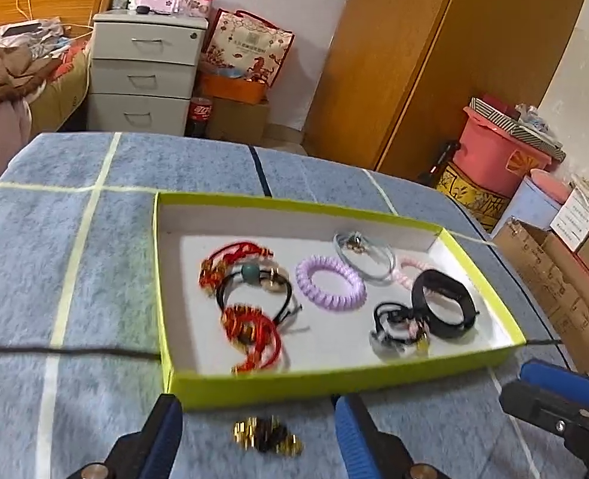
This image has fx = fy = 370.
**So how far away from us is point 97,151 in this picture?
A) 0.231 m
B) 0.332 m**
B

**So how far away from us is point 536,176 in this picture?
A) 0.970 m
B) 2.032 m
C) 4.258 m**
A

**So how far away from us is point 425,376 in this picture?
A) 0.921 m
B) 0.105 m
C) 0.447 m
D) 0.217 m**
D

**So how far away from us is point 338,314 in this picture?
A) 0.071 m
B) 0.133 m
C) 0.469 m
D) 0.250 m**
D

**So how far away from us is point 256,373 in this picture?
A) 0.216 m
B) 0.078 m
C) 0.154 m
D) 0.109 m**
C

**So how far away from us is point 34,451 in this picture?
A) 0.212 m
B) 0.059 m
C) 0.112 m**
C

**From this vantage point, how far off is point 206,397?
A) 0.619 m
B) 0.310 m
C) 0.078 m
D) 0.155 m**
D

